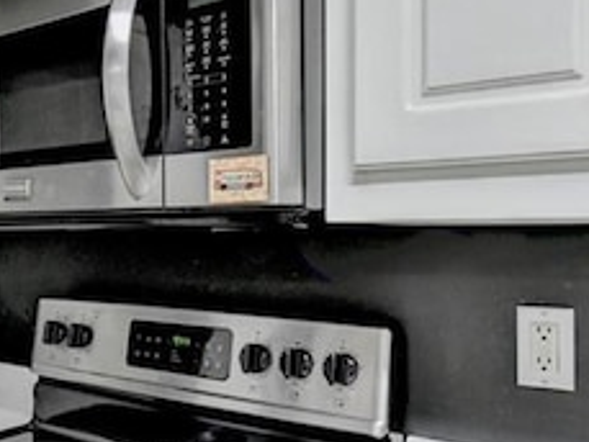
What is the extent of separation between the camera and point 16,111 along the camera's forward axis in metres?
1.17

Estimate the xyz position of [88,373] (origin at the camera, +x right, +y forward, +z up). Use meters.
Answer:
(-0.39, 1.42, -0.29)

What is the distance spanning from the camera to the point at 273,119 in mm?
943

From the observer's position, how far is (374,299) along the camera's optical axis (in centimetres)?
125

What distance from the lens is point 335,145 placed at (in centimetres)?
100

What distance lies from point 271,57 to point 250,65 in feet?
0.09

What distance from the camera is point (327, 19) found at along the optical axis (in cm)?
100

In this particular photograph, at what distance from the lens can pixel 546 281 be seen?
3.73 feet

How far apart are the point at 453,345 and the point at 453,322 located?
3cm

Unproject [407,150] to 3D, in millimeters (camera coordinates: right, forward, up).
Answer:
(121, 932, 81)

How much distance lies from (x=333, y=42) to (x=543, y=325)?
1.58 feet

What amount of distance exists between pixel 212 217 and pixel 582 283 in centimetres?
50

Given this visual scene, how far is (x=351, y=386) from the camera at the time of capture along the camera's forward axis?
1162 mm

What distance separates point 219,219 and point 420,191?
0.91 feet

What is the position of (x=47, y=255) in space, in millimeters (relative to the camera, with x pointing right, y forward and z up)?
(-543, 1620, -76)

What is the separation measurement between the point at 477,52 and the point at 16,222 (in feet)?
2.55

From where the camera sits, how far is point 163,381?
1320mm

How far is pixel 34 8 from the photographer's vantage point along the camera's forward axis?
44.6 inches
